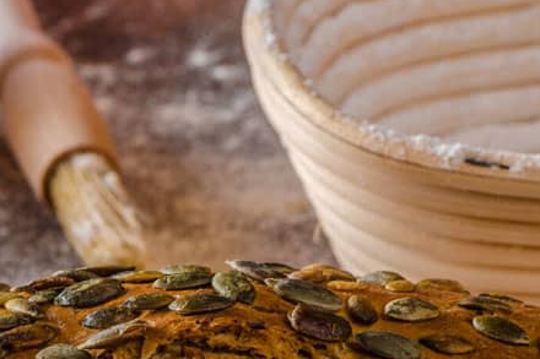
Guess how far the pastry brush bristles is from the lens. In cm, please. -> 63.9 centimeters.
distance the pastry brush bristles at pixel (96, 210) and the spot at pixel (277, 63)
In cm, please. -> 14.3 centimeters.
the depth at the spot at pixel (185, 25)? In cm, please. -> 83.3 centimeters.
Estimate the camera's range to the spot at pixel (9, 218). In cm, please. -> 68.1 centimeters.
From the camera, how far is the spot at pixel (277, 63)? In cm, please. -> 50.3 centimeters.
